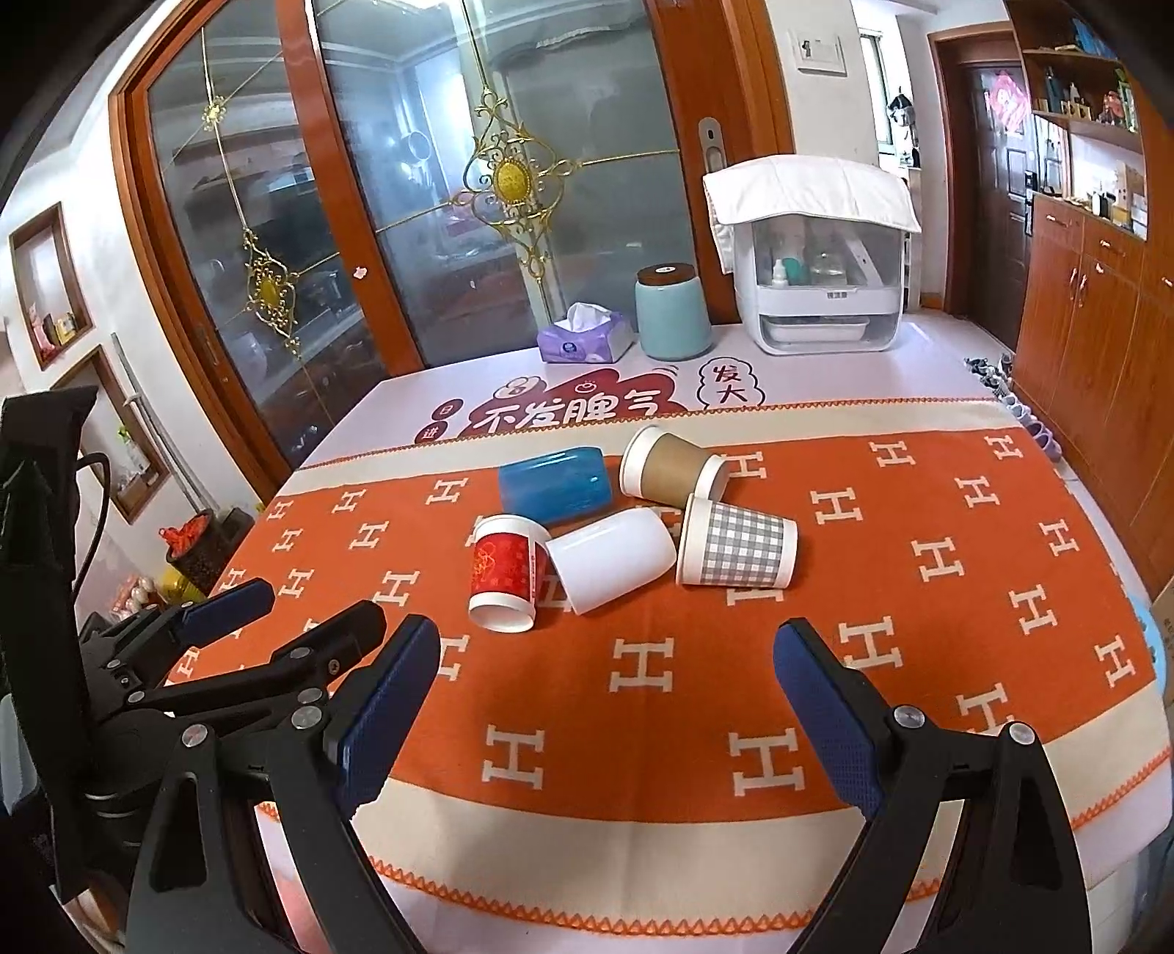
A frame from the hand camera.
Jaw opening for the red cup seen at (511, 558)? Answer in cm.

About 5.7 centimetres across.

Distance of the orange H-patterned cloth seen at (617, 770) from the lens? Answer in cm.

Approximately 26.3 centimetres.

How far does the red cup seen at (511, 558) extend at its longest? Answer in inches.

It's about 3.9 inches long.

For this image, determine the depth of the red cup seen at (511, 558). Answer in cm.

I'd estimate 35.0 centimetres.

